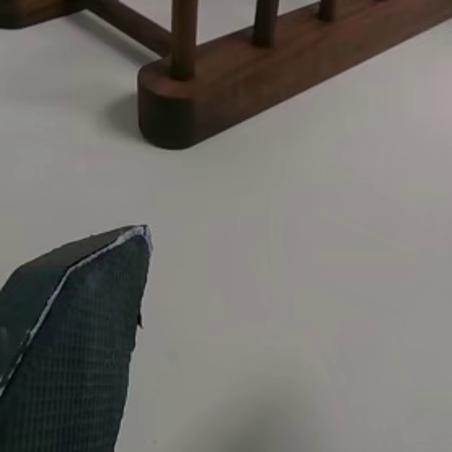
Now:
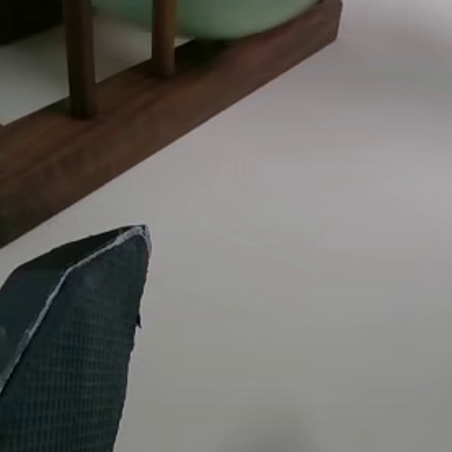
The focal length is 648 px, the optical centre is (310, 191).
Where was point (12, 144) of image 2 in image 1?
[207, 60]
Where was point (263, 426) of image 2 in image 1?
[405, 315]
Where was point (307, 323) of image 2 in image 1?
[445, 242]
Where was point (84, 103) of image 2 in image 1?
[265, 33]
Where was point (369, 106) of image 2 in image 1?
out of view
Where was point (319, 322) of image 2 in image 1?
out of view
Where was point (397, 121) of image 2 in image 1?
out of view
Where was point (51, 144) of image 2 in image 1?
[237, 64]
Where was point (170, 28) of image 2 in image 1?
out of view
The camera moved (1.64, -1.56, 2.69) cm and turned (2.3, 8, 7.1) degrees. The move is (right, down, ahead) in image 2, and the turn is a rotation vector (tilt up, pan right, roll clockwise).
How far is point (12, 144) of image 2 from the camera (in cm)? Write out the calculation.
Match in image 1: (207, 60)
Lens distortion: small
Without the rotation = (207, 60) rotated by (-2.3, -8, -7.1) degrees = (98, 103)
Shift in x = 98 - 12 = 86 px
Pixels from centre = 98 - 310 = -212 px
Depth = (focal length × move right - pixels from centre × move ahead) / shift = (648 × 1.64 - (-212) × 2.69) / 86 = (1062.72 - (-570.28)) / 86 = 1633 / 86 = 19.0 cm
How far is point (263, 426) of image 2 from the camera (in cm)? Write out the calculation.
Match in image 1: (405, 315)
Lens distortion: small
Without the rotation = (405, 315) rotated by (-2.3, -8, -7.1) degrees = (331, 333)
Shift in y = 333 - 426 = -93 px
Pixels from centre = 333 - 191 = 142 px
Depth = (focal length × move down - pixels from centre × move ahead) / shift = (648 × (-1.56) - 142 × 2.69) / (-93) = (-1010.88 - 381.98) / (-93) = -1392.86 / (-93) = 15.0 cm
